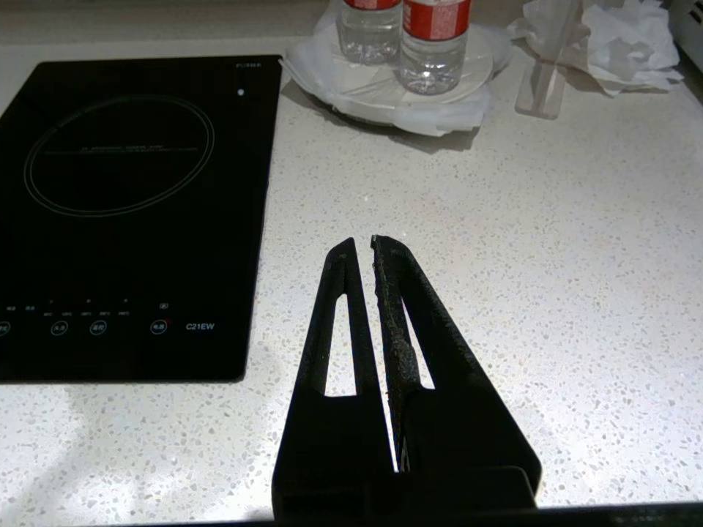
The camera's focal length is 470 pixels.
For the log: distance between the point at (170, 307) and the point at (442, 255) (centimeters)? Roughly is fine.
Straight line: 22 cm.
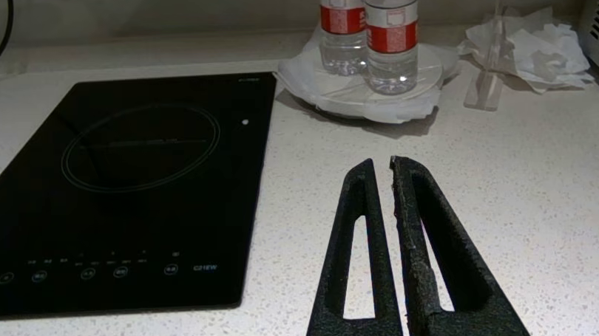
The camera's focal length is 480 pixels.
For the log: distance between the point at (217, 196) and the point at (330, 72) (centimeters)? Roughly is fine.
Straight line: 24 cm.
